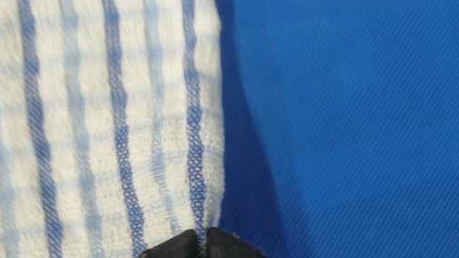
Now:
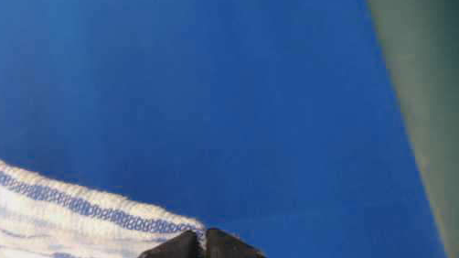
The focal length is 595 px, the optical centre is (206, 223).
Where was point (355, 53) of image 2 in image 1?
out of view
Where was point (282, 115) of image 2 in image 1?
out of view
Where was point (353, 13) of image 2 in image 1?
out of view
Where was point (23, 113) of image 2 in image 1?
out of view
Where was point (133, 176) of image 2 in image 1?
out of view
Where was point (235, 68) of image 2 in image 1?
out of view
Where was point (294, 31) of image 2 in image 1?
out of view
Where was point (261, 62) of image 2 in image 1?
out of view
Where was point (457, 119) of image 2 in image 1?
out of view
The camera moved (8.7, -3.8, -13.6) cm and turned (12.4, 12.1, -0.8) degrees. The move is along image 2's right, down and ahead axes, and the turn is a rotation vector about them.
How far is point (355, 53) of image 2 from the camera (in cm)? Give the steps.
In image 1: out of view, so can't triangulate
Depth ≈ 45.1 cm
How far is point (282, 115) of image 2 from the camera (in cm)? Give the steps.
In image 1: out of view, so can't triangulate
Depth ≈ 41.9 cm
